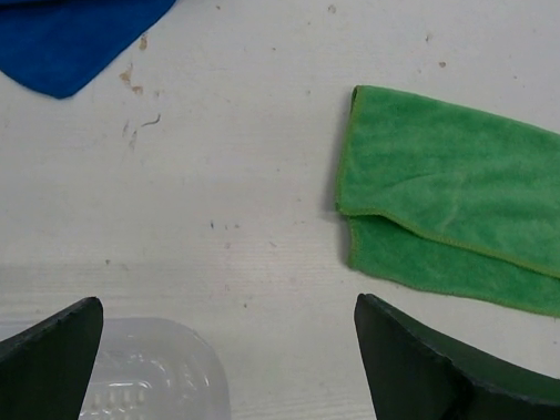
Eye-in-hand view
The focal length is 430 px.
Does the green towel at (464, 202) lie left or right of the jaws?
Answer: Right
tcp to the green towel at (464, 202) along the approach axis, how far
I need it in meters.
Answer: 0.165 m
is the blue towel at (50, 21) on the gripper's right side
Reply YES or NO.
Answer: NO
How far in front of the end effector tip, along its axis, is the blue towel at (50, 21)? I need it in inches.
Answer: 9.9 in
